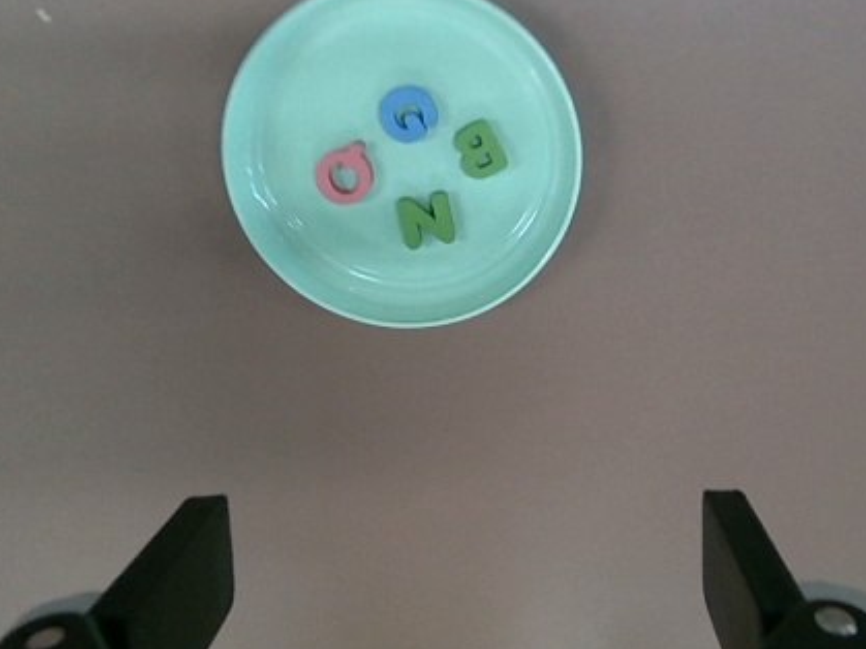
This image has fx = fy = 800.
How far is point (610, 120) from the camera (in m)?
0.458
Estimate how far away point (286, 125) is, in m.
0.452
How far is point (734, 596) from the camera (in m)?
0.123
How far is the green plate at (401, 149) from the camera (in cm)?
43.5
